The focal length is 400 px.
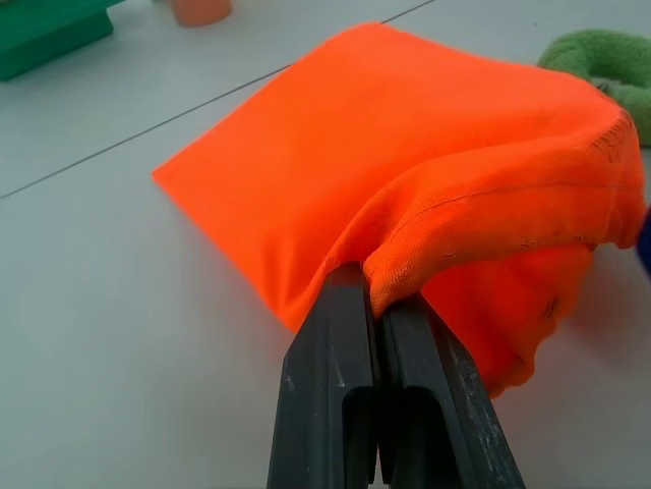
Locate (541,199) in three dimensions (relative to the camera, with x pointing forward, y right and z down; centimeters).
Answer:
(7.9, 4.3, -0.9)

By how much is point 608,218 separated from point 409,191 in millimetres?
47

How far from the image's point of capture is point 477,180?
0.08 m

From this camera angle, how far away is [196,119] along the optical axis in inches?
9.57

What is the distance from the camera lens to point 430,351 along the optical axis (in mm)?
65

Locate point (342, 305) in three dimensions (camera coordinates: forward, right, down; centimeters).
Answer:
(7.1, 0.3, 1.0)

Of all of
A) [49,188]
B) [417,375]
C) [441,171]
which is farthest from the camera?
[49,188]

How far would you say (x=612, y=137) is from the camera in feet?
0.29

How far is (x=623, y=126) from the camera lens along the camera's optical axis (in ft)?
0.30

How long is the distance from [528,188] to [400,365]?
0.04 m

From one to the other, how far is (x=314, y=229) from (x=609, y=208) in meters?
0.07

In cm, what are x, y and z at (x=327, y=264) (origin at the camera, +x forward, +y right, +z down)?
(9.6, 0.0, 0.4)

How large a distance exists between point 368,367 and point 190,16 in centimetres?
37.0

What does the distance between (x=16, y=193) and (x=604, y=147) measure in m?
0.27

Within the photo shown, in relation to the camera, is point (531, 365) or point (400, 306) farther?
point (531, 365)

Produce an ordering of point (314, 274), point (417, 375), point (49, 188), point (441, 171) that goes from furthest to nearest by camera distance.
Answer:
1. point (49, 188)
2. point (314, 274)
3. point (441, 171)
4. point (417, 375)

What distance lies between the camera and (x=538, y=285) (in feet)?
0.30

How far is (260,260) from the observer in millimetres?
131

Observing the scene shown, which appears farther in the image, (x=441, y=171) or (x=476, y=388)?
(x=441, y=171)

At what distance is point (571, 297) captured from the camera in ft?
0.31

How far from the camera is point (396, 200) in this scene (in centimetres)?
8.7
